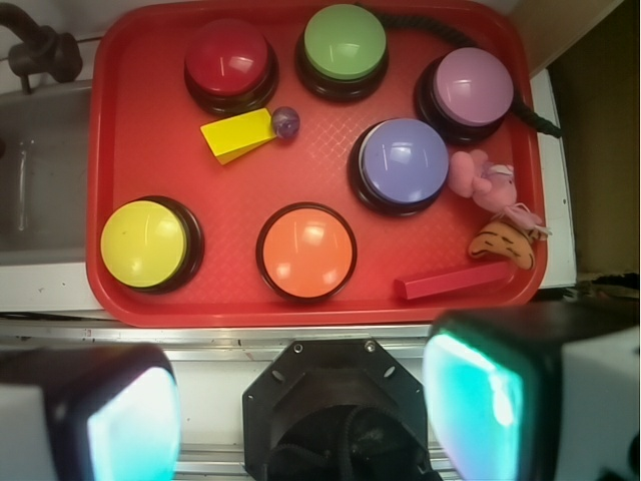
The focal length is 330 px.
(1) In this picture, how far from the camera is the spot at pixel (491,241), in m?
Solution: It's roughly 0.279 m from the lens.
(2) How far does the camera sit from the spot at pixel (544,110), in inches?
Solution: Looks like 12.3 in.
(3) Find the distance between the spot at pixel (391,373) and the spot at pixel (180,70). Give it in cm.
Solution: 33.5 cm or so.
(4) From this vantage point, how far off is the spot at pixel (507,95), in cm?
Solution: It's about 27.6 cm away.
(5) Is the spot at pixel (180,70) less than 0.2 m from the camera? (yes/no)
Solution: no
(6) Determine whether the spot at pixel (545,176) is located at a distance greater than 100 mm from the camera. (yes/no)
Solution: yes
